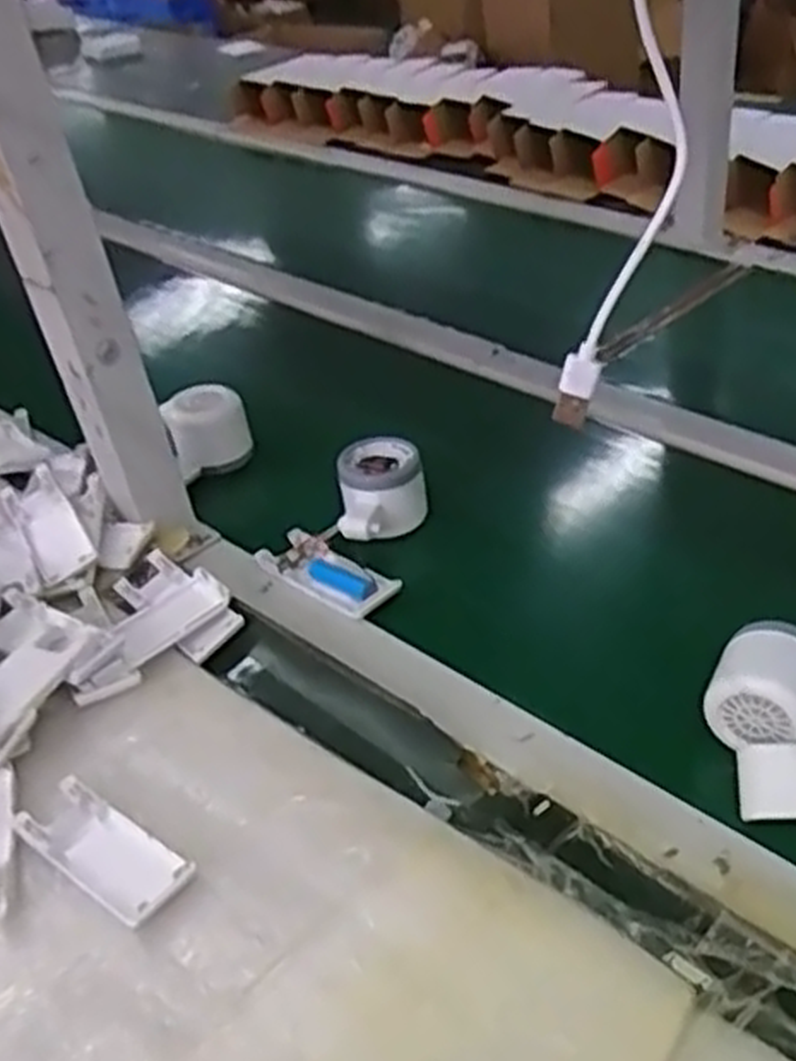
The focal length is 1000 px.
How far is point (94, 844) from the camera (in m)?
0.502
